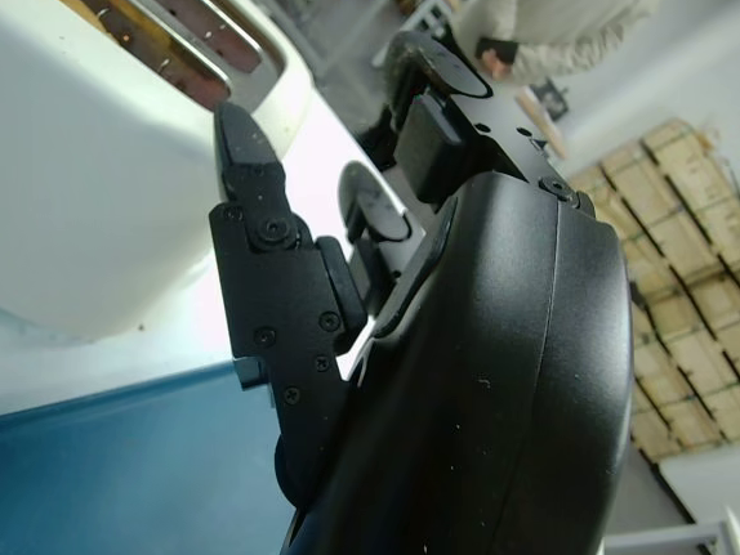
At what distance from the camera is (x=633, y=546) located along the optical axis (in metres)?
1.283

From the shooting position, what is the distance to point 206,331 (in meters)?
0.260

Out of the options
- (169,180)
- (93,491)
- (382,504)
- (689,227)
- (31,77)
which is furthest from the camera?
(689,227)

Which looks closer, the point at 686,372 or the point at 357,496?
the point at 357,496

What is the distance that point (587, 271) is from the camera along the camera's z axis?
6.9 cm

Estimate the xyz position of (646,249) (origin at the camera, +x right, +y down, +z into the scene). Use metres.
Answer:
(1.659, -0.172, 2.376)

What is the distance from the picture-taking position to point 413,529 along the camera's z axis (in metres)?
0.051

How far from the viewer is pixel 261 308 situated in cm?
7.3

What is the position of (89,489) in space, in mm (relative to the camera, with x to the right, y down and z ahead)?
(-132, 100, 179)

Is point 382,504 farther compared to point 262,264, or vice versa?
point 262,264

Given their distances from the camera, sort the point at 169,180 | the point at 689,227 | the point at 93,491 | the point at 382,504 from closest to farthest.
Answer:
the point at 382,504 < the point at 169,180 < the point at 93,491 < the point at 689,227

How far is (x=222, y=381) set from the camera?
0.249m

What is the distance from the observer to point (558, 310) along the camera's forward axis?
64mm

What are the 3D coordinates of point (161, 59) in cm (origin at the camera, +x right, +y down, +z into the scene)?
(-8.0, -8.3, 14.1)

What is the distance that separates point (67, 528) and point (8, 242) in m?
0.127

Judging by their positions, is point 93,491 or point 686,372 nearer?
point 93,491

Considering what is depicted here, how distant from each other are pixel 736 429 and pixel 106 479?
3.254 meters

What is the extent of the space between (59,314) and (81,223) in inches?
2.86

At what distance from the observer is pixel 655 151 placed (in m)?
2.271

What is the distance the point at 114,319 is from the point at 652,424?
3190 mm

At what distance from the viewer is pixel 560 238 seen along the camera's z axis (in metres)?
0.071

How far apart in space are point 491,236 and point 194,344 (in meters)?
0.233

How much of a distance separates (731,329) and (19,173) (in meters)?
3.065
